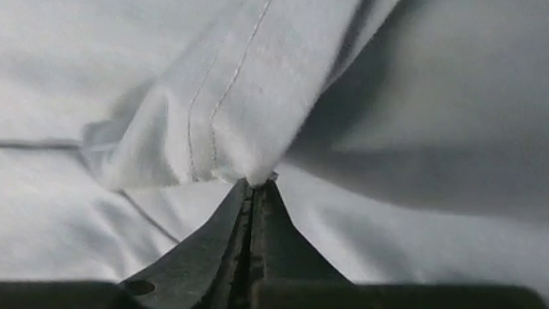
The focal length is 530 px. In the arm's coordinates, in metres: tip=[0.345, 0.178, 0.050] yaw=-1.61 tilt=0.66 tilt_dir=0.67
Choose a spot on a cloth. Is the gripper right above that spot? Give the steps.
Cloth: pixel (111, 15)
Spot straight below the gripper: (301, 152)
Error right in the image ~ -0.078 m
Error up in the image ~ 0.038 m
Image right, in the arm's axes = (cos(yaw), sin(yaw)) = (cos(-1.61), sin(-1.61)) = (-0.039, -0.999)
Image up, in the arm's axes = (-sin(yaw), cos(yaw)) = (0.999, -0.039)
Move = error right * image right + error up * image up = -0.078 * (-0.039, -0.999) + 0.038 * (0.999, -0.039) = (0.041, 0.076) m
Target = tip + move = (0.345, 0.178) + (0.041, 0.076) = (0.386, 0.254) m
Length of the move = sqrt(0.041**2 + 0.076**2) = 0.086 m
Lined up (within 0.02 m)? 0.086 >= 0.02, so no
